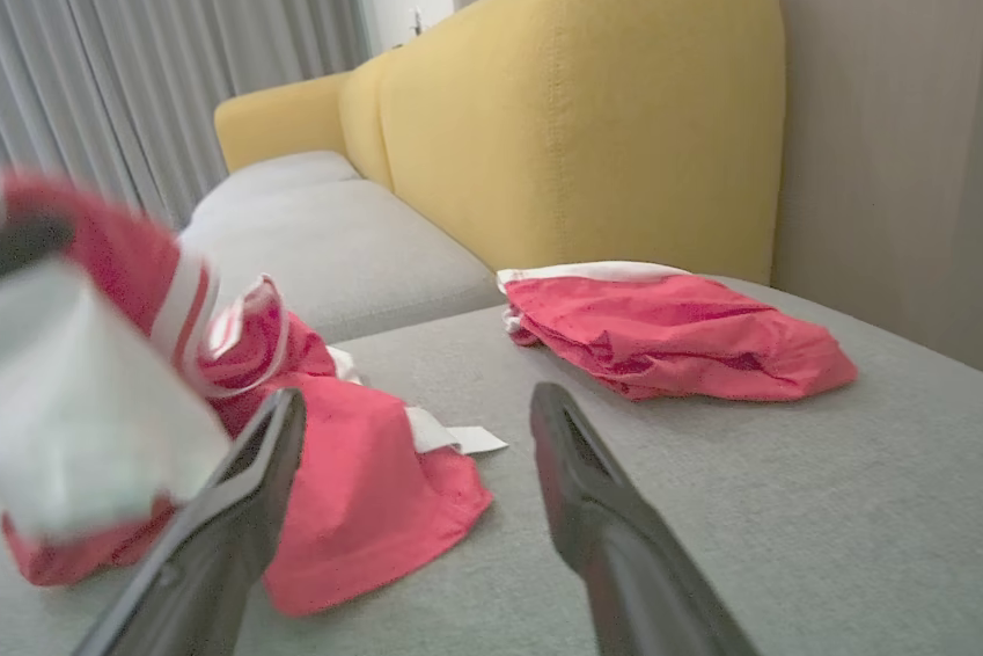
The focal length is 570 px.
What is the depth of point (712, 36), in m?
0.584
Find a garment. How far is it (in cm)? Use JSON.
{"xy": [647, 325], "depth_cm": 33.4}
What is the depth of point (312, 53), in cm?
334.4
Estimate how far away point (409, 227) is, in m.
0.965
